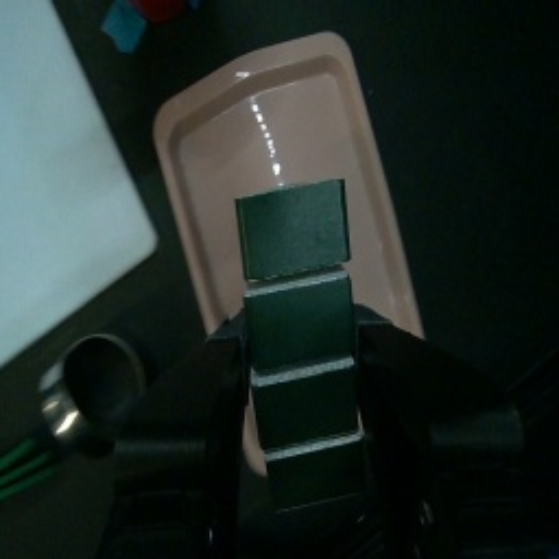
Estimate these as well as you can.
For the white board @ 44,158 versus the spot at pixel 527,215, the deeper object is the spot at pixel 527,215.
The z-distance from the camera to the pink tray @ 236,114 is 10 in.
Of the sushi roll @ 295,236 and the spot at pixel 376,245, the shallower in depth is the sushi roll @ 295,236.
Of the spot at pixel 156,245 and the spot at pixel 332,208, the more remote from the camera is the spot at pixel 156,245.
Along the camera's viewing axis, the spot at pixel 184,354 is 10 in out.
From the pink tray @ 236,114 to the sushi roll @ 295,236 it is 7 in.
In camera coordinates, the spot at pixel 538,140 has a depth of 11 in.
